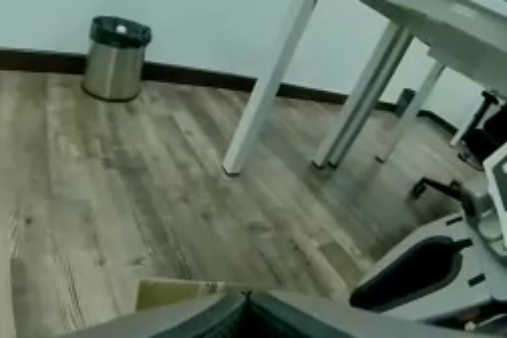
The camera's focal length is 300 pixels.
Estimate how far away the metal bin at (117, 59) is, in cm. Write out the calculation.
Actual size ≈ 22.2 cm
Opposite edges: (88, 56), (144, 63)
Apparent size = √((144 − 88)² + (63 − 56)²) = 56 px
Distance from the camera = focal length × actual size ÷ apparent size = 300 × 22.2 ÷ 56 = 118.9 cm
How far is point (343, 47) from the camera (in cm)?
201.5
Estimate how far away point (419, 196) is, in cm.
152.5
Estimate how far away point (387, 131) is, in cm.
227.7
